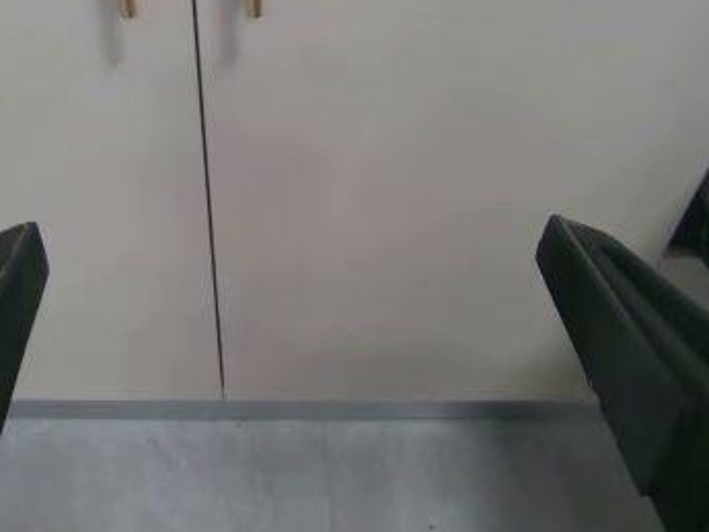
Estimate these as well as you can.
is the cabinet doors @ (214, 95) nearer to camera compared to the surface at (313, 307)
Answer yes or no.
yes
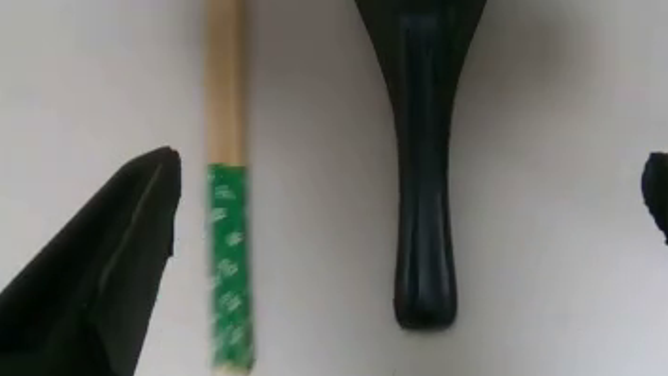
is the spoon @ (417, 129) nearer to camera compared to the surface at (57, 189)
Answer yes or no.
yes
